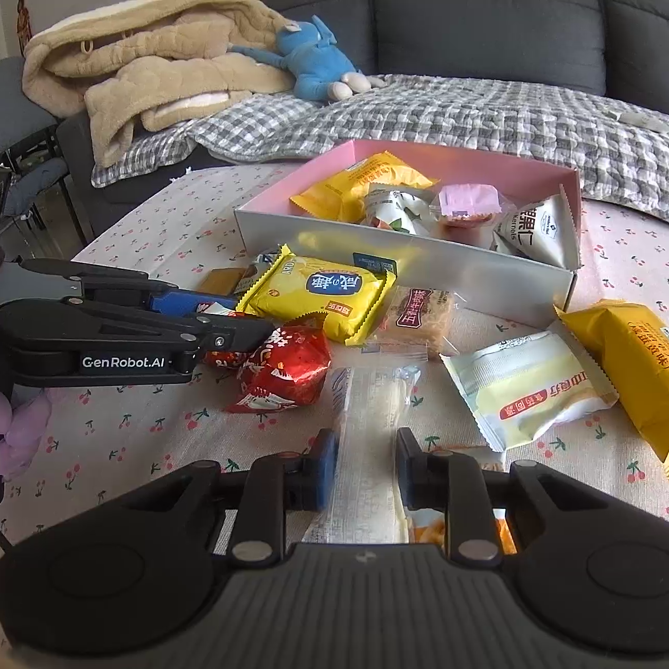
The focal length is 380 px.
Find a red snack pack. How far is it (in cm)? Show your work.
Location: (285, 371)
Opposite edges: (239, 374), (330, 356)
Span in the image = sqrt((330 - 239)^2 + (374 - 356)^2) = 93 px
Actual span ≈ 4.7 cm
Depth = focal length * actual span / span in the image = 380 * 4.7 / 93 = 19.2 cm
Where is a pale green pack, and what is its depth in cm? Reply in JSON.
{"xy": [527, 386], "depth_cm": 17.8}
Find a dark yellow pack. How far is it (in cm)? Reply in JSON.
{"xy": [646, 376], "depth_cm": 14.8}
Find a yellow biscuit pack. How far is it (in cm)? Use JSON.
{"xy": [316, 299], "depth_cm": 22.4}
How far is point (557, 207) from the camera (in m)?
0.217
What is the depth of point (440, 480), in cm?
9.5
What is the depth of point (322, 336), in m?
0.198
